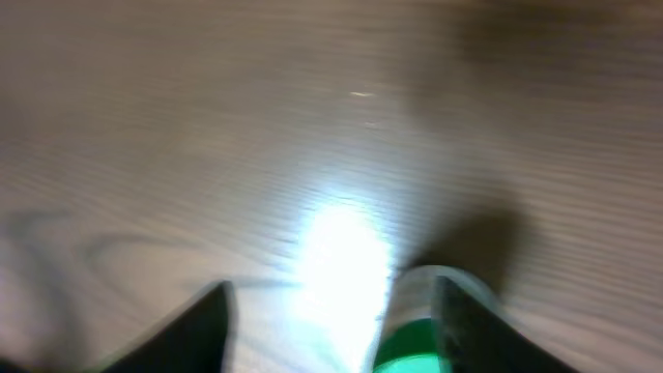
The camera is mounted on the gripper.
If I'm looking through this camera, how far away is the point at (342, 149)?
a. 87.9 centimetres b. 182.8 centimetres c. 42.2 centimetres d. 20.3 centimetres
d
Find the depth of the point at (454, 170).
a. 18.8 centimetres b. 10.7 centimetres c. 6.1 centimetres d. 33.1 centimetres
a
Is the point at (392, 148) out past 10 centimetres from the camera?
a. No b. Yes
b
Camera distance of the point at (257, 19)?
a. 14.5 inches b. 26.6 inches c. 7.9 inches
c
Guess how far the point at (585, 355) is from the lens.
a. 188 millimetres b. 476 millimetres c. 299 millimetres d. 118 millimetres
a
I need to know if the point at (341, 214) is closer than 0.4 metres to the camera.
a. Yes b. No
a
